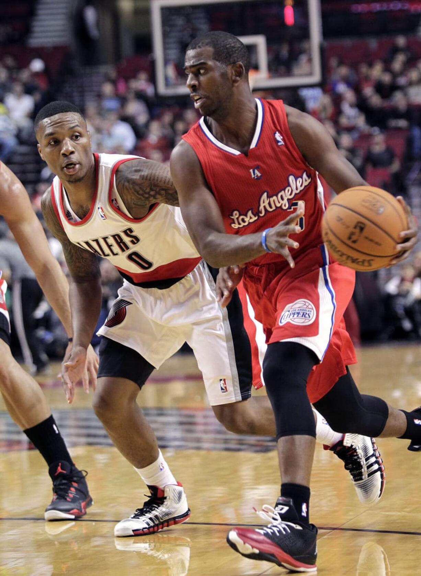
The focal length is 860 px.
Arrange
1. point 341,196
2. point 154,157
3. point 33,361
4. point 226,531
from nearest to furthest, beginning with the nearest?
1. point 341,196
2. point 226,531
3. point 33,361
4. point 154,157

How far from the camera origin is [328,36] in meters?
22.2

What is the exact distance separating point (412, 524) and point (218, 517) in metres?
0.87

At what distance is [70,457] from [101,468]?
760 mm

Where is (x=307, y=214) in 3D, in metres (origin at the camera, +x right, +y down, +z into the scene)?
(0.39, -0.30, 3.46)

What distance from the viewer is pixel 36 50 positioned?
2280 cm

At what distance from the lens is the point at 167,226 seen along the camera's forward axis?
3959 mm

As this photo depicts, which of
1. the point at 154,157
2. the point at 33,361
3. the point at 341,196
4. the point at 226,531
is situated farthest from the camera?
the point at 154,157

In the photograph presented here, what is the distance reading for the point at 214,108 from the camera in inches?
130

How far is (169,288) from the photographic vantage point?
405 centimetres

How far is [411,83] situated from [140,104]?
5587 millimetres

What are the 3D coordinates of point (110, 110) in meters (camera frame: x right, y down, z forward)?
(-2.12, -3.76, 18.14)

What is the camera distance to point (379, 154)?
14.8 metres

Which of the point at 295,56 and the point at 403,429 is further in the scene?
the point at 295,56

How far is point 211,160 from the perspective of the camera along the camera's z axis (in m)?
3.31

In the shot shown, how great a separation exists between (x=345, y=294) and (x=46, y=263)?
1.66 m

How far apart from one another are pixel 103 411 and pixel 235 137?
4.52 ft

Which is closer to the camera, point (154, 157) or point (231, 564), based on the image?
point (231, 564)

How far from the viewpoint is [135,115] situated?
17.6 metres

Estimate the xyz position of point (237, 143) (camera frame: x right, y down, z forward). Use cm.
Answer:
(11, -57, 338)

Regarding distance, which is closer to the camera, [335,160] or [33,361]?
[335,160]

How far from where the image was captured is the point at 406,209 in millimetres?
3076

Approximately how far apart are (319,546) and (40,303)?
28.7ft
